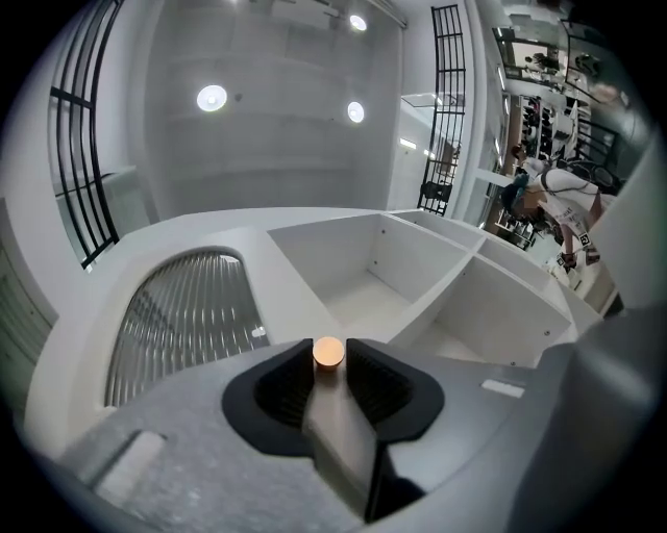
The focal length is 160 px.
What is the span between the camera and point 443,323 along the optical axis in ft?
1.349

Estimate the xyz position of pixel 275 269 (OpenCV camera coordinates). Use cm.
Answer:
(-7.4, 0.5, 19.9)

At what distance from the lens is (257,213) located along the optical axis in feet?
4.455

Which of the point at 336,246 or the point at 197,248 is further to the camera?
the point at 336,246

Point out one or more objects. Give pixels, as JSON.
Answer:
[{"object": "little round knob", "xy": [327, 352]}]

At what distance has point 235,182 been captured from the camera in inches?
131.65

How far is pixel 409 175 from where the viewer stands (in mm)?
4869

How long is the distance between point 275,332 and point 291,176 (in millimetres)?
4762

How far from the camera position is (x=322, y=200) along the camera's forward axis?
480.7 centimetres

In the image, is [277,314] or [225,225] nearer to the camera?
[277,314]

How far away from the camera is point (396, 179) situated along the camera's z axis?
4.811m

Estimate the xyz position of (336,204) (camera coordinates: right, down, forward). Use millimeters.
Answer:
(139, -2041, 5069)

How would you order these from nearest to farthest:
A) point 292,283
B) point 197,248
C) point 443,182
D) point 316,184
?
point 292,283 < point 197,248 < point 443,182 < point 316,184

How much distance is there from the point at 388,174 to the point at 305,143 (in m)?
2.776

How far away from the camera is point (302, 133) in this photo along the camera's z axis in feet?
11.388

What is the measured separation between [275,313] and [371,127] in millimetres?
5867

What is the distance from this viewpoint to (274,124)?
303.6cm

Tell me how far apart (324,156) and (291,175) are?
1.158 m
